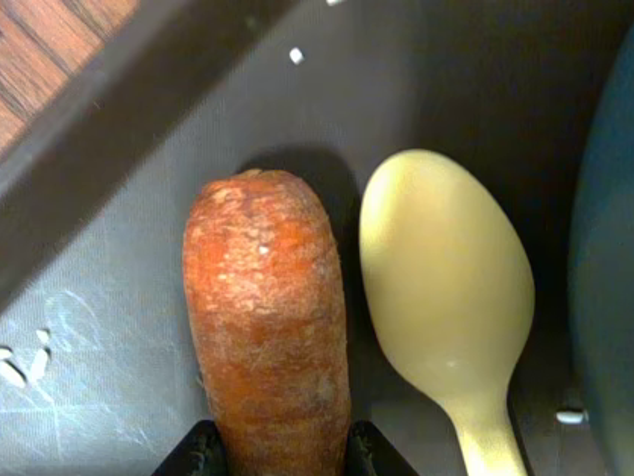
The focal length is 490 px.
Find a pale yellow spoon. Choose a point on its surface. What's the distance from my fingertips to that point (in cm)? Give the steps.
Where the fingertips would meet: at (273, 448), depth ≈ 9.5 cm
Pale yellow spoon: at (448, 278), depth ≈ 9.5 cm
Ahead = object depth - fingertip depth = 9.5 - 9.5 = 0.0 cm
Right of the fingertips ≈ 3.4 cm
Down from the fingertips ≈ -3.3 cm
Straight-line distance = √(ahead² + right² + down²) = √(0.0² + 3.4² + (-3.3)²) = 4.7 cm
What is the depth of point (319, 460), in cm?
8.6
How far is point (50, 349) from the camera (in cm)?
9.8
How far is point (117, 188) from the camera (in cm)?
9.4
